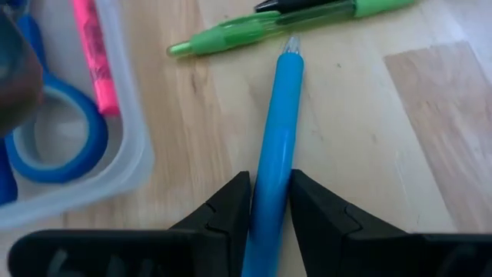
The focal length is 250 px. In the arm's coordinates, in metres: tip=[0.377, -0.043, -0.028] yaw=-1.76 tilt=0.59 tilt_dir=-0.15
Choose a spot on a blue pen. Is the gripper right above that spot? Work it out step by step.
Blue pen: at (274, 166)
Going straight down, the gripper lands at: (270, 184)
Error right in the image ≈ 0.001 m
Error up in the image ≈ 0.006 m
Image right, in the arm's axes = (cos(yaw), sin(yaw)) = (cos(-1.76), sin(-1.76)) = (-0.188, -0.982)
Image up, in the arm's axes = (-sin(yaw), cos(yaw)) = (0.982, -0.188)
Move = error right · image right + error up · image up = 0.001 · (-0.188, -0.982) + 0.006 · (0.982, -0.188) = (0.006, -0.002) m
New position = tip + move = (0.377, -0.043) + (0.006, -0.002) = (0.383, -0.045) m
Length of the move = √(0.006² + (-0.002)²) = 0.006 m
Lined up (within 0.02 m)? 0.006 < 0.02, so yes
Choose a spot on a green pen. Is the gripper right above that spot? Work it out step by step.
Green pen: at (254, 28)
Going straight down, the gripper lands at: (270, 184)
Error right in the image ≈ -0.006 m
Error up in the image ≈ 0.070 m
Image right, in the arm's axes = (cos(yaw), sin(yaw)) = (cos(-1.76), sin(-1.76)) = (-0.188, -0.982)
Image up, in the arm's axes = (-sin(yaw), cos(yaw)) = (0.982, -0.188)
Move = error right · image right + error up · image up = -0.006 · (-0.188, -0.982) + 0.070 · (0.982, -0.188) = (0.070, -0.007) m
New position = tip + move = (0.377, -0.043) + (0.070, -0.007) = (0.447, -0.050) m
Length of the move = √(0.070² + (-0.007)²) = 0.070 m
Lined up (within 0.02 m)? 0.070 ≥ 0.02, so no
